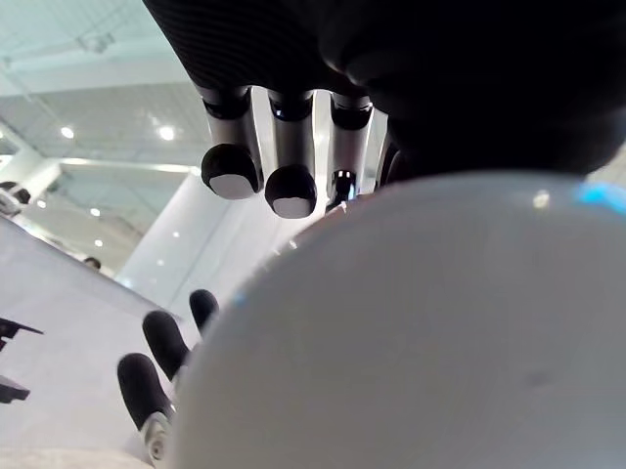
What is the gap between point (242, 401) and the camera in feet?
0.209

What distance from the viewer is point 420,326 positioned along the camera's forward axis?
0.062 m

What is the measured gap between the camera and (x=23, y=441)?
0.436 m

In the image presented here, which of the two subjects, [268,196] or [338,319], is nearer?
[338,319]

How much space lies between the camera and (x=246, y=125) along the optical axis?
0.346 ft

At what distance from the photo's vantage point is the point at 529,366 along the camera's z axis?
2.42 inches

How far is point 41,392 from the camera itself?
45.8 cm

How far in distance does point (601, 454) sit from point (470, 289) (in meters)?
0.050

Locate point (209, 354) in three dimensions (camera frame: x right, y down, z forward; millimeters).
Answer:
(-25, 25, 67)

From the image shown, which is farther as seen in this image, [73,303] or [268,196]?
[73,303]

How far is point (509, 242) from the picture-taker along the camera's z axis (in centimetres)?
6.0

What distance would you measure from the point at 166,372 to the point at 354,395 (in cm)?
12.8

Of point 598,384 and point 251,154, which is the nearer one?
point 598,384

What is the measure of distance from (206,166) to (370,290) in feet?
0.262

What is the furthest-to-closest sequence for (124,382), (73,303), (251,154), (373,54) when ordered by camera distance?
(73,303) > (124,382) > (251,154) > (373,54)

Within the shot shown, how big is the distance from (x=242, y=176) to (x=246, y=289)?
0.054m

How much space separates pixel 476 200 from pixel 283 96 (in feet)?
0.207

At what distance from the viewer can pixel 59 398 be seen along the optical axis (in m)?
0.482

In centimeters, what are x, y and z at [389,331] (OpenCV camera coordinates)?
(1.5, 1.9, 6.3)

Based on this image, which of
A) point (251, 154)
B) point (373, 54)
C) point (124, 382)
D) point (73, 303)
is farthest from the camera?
point (73, 303)

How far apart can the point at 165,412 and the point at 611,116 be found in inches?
6.79

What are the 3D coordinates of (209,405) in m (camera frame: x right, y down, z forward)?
(-0.025, 0.037, 0.067)

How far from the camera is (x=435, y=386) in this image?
0.061 meters
